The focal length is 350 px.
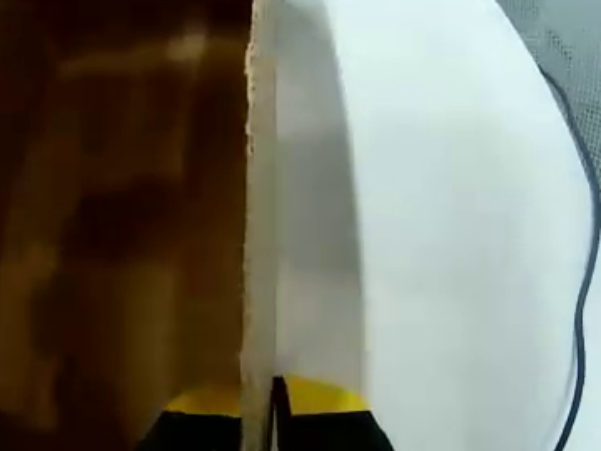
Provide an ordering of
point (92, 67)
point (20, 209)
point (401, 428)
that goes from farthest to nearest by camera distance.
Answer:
point (92, 67)
point (20, 209)
point (401, 428)

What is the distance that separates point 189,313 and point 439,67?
0.182 m

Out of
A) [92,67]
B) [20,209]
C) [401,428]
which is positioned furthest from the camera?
[92,67]

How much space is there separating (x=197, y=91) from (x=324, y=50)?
0.074 metres

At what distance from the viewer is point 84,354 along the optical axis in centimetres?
12.4

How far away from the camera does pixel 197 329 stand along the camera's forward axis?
0.431ft

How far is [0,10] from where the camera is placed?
0.364 feet

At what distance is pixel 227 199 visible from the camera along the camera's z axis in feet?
0.484

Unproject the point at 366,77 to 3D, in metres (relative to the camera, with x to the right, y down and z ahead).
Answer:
(0.036, -0.077, 0.172)

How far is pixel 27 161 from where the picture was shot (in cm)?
14.6

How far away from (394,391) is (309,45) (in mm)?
177

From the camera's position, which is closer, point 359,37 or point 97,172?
point 97,172

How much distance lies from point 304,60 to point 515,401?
0.196 meters

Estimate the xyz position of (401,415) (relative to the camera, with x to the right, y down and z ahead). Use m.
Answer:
(0.041, 0.072, 0.118)

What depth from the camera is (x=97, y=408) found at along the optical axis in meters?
0.119

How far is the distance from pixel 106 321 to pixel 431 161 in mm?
162

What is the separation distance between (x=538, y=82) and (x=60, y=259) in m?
0.291

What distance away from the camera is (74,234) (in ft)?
0.454

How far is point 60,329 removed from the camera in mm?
126

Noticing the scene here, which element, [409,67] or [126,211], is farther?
[409,67]

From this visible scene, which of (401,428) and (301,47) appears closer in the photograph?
(401,428)

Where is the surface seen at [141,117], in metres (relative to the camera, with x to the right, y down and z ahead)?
(-0.078, -0.054, 0.157)

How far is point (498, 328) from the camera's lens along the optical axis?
129 millimetres
